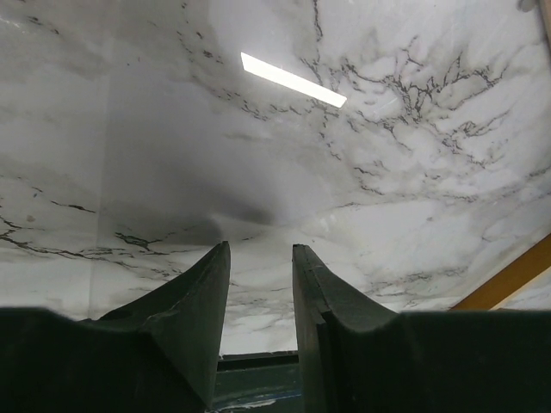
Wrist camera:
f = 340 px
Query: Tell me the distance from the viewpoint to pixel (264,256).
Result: Approx. 173 mm.
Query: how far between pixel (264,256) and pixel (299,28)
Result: Approx. 107 mm.
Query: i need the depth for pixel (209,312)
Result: Approx. 102 mm.
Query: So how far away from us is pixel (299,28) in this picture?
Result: Approx. 102 mm.
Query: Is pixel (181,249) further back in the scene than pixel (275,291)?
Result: No.
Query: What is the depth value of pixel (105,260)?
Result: Approx. 139 mm.
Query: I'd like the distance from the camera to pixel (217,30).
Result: Approx. 95 mm.
